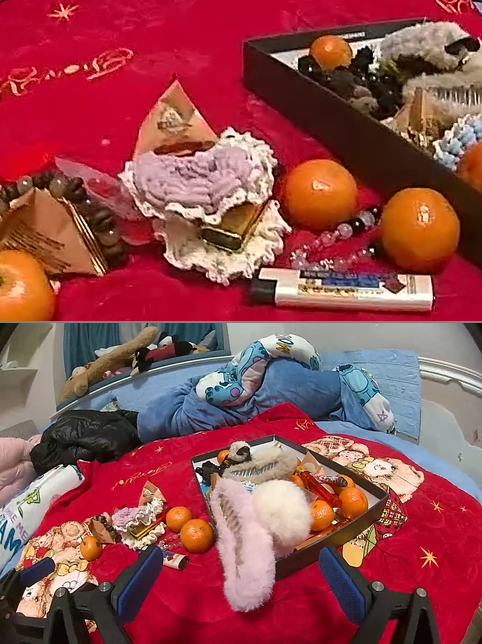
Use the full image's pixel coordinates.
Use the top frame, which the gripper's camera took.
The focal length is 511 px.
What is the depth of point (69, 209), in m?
0.21
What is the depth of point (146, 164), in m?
0.22
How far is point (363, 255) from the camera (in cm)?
24.0
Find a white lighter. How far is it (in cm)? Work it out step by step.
Pixel: (344, 291)
Edges: (247, 286), (435, 295)
Size in pixels = sqrt((435 - 247)^2 + (295 - 286)^2) = 188 px
Actual size ≈ 8.0 cm
Distance = focal length * actual size / size in pixels = 511 * 8.0 / 188 = 21.7 cm
